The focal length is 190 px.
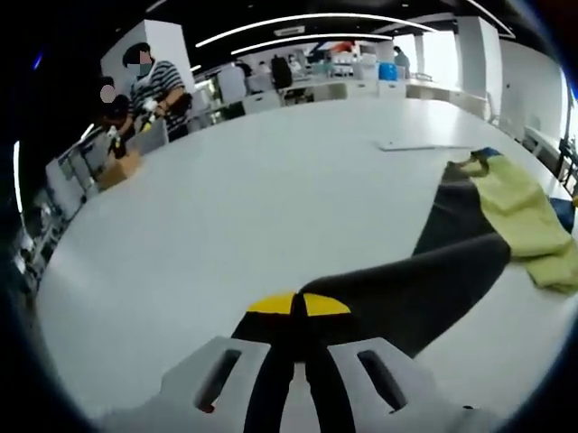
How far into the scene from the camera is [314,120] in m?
0.549

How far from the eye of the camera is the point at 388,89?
5.632 feet

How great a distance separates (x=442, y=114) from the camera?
52.8 centimetres

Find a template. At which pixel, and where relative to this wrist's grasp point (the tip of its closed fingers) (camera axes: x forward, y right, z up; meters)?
(425,145), offset (0.207, 0.284, 0.196)

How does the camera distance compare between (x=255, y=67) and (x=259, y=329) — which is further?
(x=255, y=67)

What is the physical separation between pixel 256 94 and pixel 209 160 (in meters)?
1.768

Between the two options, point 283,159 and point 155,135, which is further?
point 155,135

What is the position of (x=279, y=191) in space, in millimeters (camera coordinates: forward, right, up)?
(287, -26, 31)

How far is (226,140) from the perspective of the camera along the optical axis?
57.1 centimetres

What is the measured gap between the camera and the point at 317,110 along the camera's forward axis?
0.661 meters

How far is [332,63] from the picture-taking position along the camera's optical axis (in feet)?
13.473

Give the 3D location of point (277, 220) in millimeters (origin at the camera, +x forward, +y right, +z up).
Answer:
(240, -24, -10)

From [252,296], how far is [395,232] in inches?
6.44

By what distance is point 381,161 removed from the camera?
0.307 meters

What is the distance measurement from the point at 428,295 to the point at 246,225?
0.726 feet

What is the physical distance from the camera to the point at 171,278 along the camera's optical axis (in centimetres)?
19.4

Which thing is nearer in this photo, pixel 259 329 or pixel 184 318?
pixel 259 329

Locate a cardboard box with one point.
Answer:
[113,164]

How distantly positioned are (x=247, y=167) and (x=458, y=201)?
377 mm
